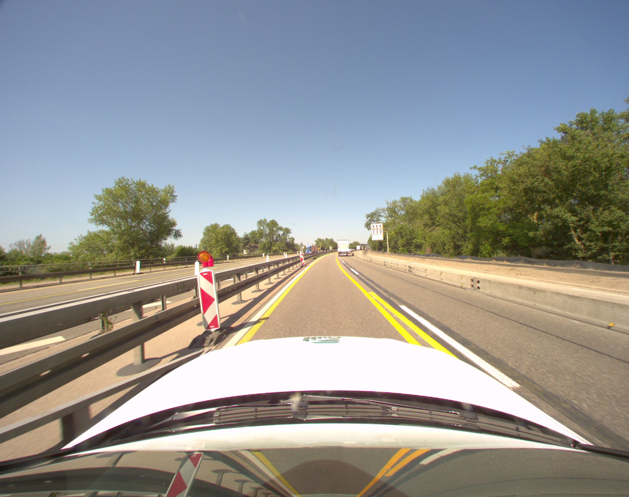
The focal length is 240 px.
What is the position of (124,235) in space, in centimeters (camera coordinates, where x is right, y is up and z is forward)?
(-2432, 147, 2942)

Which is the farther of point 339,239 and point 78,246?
point 339,239

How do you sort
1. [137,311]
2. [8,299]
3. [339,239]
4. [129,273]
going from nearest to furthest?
[137,311] < [8,299] < [129,273] < [339,239]

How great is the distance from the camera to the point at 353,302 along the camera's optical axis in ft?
21.4

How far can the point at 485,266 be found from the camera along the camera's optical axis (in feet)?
50.0

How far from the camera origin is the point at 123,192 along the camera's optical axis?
28.2 meters

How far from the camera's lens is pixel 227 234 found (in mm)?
54988

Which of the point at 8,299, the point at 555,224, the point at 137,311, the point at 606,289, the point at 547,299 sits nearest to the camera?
the point at 137,311

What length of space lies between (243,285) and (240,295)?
73 cm

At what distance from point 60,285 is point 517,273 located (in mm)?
26335

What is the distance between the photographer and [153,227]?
32.7 m

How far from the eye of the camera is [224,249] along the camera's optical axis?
5406cm

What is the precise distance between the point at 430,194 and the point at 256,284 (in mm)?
75859

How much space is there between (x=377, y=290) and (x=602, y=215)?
14178mm

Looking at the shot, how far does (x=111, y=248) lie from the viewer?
28907 mm

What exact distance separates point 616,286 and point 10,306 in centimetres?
2190

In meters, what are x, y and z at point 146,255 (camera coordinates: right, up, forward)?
(-22.32, -1.04, 30.40)

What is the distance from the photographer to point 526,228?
756 inches

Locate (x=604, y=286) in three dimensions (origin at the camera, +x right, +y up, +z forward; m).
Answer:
(9.82, -1.33, 8.10)

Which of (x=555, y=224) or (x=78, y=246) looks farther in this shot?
(x=78, y=246)

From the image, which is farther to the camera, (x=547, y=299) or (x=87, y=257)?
(x=87, y=257)

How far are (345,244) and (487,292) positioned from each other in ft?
131

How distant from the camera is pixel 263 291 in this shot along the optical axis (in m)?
8.84
